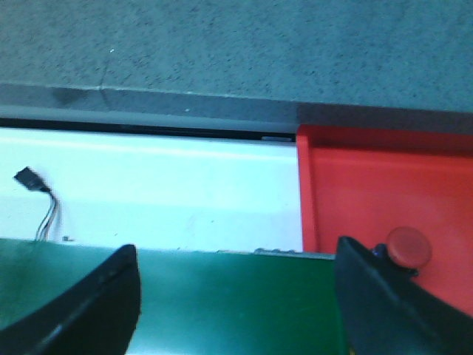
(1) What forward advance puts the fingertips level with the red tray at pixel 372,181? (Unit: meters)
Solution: I'd say 0.298 meters.
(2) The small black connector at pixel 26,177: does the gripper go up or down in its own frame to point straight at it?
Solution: Go down.
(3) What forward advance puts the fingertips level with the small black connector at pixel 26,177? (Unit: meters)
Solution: I'd say 0.299 meters.
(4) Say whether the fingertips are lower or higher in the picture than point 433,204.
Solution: The fingertips are lower in the picture.
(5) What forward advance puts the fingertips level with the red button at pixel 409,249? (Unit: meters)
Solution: I'd say 0.169 meters.
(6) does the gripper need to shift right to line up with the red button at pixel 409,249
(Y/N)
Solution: Y
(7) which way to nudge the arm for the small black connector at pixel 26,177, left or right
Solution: Going by the photo, left.
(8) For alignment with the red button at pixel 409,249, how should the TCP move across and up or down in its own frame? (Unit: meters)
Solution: Move 0.149 meters to the right and 0.104 meters down.
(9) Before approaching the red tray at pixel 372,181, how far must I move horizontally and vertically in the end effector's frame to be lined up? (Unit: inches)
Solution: To line the gripper up with the red tray at pixel 372,181 in its own frame, it should move 6.4 inches to the right and 3.7 inches down.
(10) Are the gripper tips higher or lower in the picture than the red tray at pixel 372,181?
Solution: In the picture, the gripper tips appear lower than the red tray at pixel 372,181.
